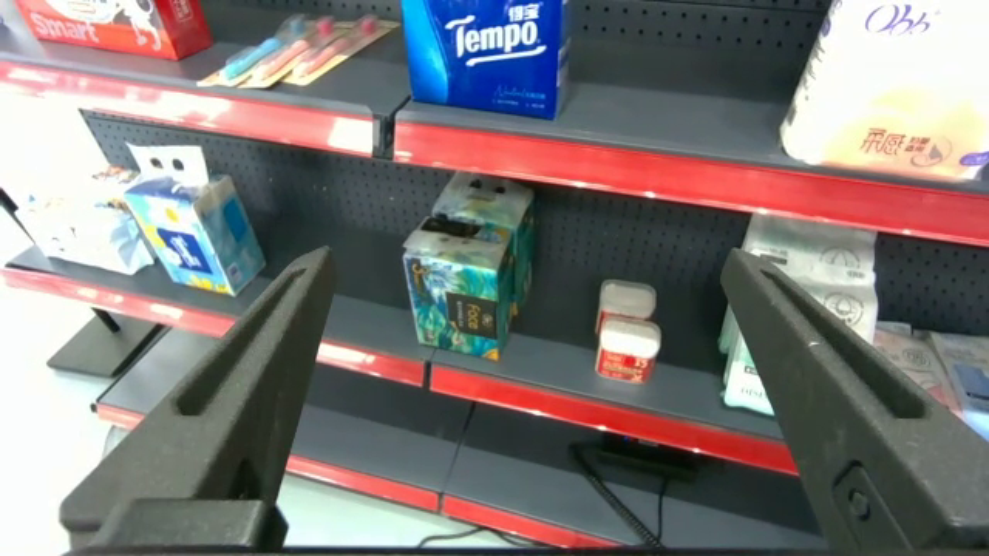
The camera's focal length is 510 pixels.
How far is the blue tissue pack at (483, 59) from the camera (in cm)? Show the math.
Actual size: about 15.7 cm
Endpoints: (408, 59), (567, 59)
Size in pixels = 567 - 408 = 159 px
Depth = focal length * actual size / size in pixels = 510 * 15.7 / 159 = 50.4 cm
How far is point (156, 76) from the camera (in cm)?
55.9
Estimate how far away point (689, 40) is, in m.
0.638
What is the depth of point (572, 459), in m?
1.007
